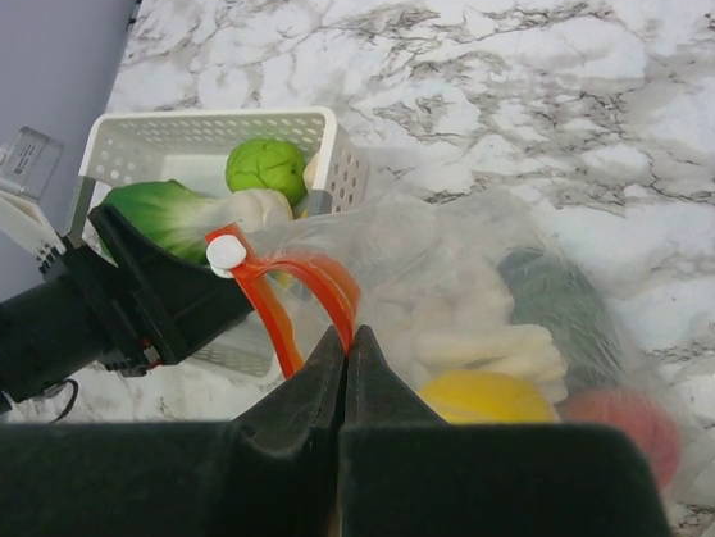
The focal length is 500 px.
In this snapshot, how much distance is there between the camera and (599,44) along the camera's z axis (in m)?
0.371

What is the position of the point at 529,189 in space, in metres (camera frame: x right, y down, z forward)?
(0.130, -0.060, 0.376)

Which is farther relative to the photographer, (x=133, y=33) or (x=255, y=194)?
(x=133, y=33)

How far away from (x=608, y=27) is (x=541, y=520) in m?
0.432

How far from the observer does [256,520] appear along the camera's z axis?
0.045 metres

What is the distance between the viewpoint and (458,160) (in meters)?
0.408

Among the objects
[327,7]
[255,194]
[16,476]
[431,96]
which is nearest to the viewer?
[16,476]

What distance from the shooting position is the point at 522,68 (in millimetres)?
397

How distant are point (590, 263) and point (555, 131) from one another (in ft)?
0.344

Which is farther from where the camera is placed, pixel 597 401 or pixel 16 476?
pixel 597 401

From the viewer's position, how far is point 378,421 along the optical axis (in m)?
0.079

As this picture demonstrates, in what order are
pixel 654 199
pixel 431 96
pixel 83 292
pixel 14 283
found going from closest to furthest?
pixel 83 292 < pixel 654 199 < pixel 431 96 < pixel 14 283

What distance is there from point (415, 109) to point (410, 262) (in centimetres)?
20.0

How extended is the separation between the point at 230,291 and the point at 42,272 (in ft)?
0.377

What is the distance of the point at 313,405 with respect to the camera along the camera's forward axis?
0.087m

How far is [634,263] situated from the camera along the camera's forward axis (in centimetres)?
33.2

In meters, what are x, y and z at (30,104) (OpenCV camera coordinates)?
(-0.406, -0.204, 0.631)

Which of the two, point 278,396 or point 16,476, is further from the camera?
point 278,396

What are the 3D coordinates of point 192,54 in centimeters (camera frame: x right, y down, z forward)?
(-19.3, -25.1, 59.4)

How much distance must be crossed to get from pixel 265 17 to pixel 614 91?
1.221 ft

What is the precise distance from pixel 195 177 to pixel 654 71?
41.8 cm

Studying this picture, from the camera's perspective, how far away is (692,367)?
0.305 m

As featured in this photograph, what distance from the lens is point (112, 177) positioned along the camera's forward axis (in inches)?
20.06
